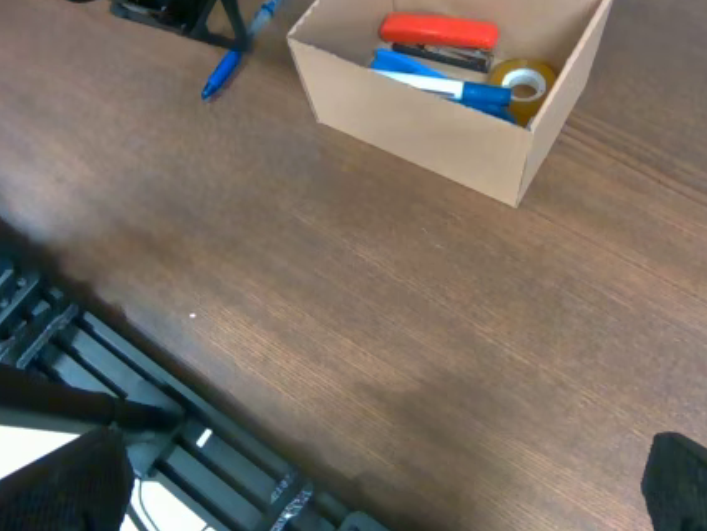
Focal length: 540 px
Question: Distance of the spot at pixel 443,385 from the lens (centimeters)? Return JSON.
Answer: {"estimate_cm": 37.9}

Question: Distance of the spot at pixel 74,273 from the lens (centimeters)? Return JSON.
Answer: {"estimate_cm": 46.8}

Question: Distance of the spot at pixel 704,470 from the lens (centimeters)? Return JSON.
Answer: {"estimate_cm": 7.5}

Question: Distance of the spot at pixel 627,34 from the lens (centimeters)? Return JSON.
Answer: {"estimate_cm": 46.1}

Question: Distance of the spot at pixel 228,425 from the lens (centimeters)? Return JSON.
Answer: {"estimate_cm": 37.8}

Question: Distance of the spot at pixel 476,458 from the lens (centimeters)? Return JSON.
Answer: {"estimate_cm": 35.7}

